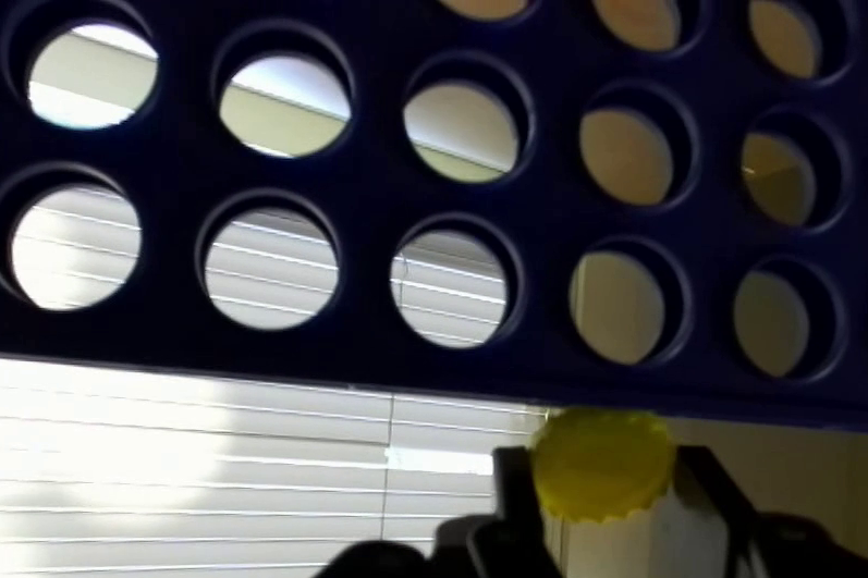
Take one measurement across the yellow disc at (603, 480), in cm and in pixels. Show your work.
Real size ≈ 2.3 cm
Endpoints: (603, 409), (603, 523)
Size in the image = 523 − 409 = 114 px
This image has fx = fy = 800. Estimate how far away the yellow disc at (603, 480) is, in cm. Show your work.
Distance from the camera = focal length × real size / size in the image = 800 × 2.3 / 114 = 16.1 cm
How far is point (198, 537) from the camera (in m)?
0.617
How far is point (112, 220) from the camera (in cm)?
58.3
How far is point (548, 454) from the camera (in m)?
0.162
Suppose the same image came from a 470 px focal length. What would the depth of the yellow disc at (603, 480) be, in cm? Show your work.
Distance from the camera = focal length × real size / size in the image = 470 × 2.3 / 114 = 9.5 cm
